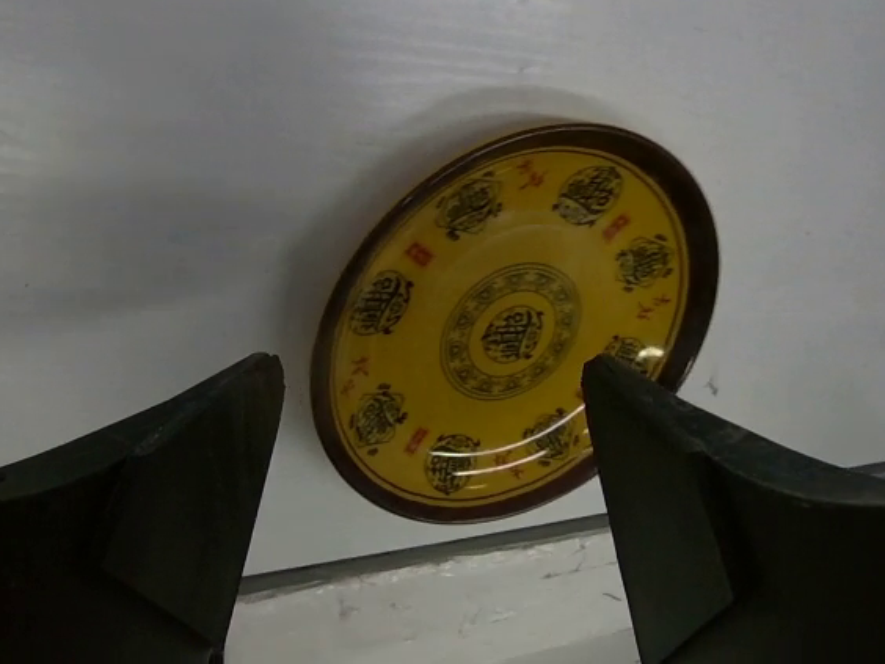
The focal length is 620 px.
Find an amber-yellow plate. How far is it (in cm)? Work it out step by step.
Pixel: (557, 247)
Edge pixels: (353, 486), (672, 155)
Apparent size = √((672 - 353)² + (486 - 155)²) = 460 px
Real size ≈ 14.6 cm
Distance = focal length · real size / apparent size = 620 · 14.6 / 460 = 19.7 cm
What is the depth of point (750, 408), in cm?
30.3
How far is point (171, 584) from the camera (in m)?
0.09
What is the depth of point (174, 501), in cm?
9.3
